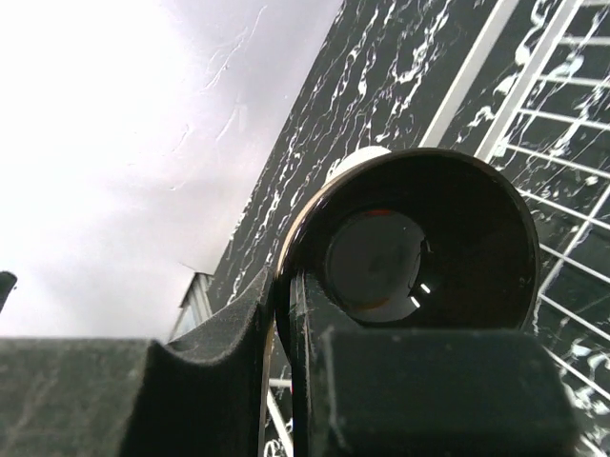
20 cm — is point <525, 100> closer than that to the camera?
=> Nope.
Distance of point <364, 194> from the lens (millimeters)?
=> 177 mm.
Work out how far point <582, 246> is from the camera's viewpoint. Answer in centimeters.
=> 25.5 cm.
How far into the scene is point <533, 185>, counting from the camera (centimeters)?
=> 29.3 cm.
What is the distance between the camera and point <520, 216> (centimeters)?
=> 15.9 cm.
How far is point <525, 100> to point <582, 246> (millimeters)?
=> 137 mm.
